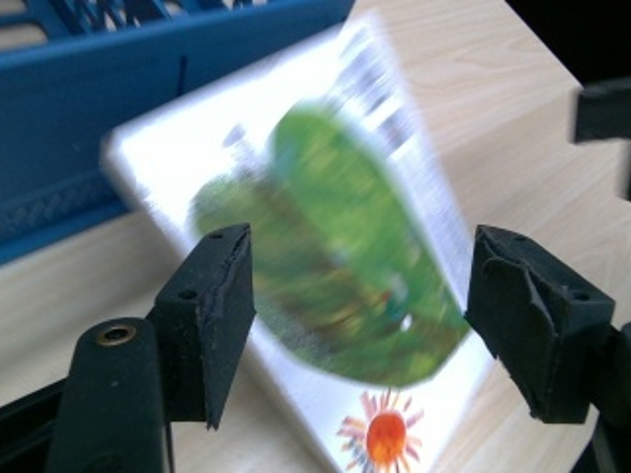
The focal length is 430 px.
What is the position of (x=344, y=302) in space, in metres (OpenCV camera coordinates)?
(0.011, 0.026, 0.167)

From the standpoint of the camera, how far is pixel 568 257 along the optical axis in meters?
0.299

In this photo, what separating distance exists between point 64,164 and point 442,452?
20.7 centimetres

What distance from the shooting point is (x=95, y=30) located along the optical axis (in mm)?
202

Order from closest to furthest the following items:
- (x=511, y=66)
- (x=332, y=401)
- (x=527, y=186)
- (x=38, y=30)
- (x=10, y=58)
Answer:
(x=10, y=58), (x=332, y=401), (x=38, y=30), (x=527, y=186), (x=511, y=66)

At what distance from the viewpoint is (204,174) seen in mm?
142

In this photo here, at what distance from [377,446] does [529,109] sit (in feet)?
1.041

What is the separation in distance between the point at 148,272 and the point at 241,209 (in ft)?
0.239

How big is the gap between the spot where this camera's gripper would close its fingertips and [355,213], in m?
0.063

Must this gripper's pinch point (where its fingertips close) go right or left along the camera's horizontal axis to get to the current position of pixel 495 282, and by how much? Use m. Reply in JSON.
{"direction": "right", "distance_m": 0.020}

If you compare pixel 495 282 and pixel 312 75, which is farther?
pixel 312 75

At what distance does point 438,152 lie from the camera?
0.300m

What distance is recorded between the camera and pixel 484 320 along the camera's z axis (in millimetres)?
82

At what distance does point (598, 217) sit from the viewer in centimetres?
33.3

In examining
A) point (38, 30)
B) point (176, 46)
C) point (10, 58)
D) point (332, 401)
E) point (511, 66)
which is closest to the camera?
point (10, 58)

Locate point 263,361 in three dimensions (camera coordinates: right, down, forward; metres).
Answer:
(-0.018, 0.044, 0.151)

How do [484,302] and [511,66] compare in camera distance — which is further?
[511,66]

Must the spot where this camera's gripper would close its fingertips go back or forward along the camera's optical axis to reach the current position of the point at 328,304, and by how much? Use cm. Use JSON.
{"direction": "forward", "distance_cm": 5.2}

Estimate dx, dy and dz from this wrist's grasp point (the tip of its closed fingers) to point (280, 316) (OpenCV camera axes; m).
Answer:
(-0.025, 0.022, 0.041)

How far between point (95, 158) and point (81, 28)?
3.69 inches

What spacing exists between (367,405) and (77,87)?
155mm

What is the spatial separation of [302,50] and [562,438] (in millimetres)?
242

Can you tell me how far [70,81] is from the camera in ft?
0.421

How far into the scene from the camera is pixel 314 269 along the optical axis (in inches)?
6.35

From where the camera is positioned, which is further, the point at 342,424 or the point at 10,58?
the point at 342,424

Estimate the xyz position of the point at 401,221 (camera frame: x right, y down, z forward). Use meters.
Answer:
(0.037, -0.006, 0.186)

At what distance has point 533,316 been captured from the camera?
6.4cm
